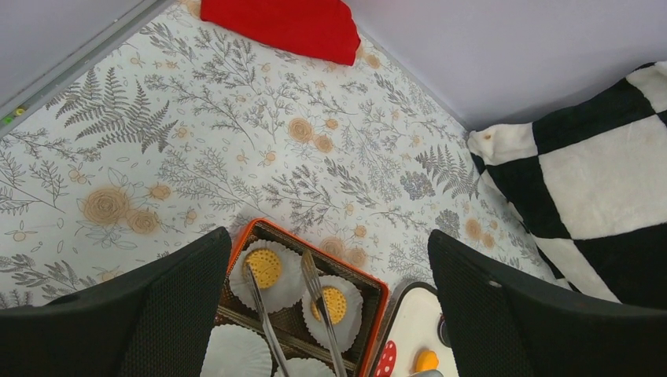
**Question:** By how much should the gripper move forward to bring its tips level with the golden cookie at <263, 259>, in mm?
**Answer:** I'd say 121mm.

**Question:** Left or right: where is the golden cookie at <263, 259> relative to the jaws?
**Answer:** Going by the photo, left.

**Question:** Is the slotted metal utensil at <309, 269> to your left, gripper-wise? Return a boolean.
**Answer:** True

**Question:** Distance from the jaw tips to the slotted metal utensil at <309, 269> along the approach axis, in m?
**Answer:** Still 0.122m.

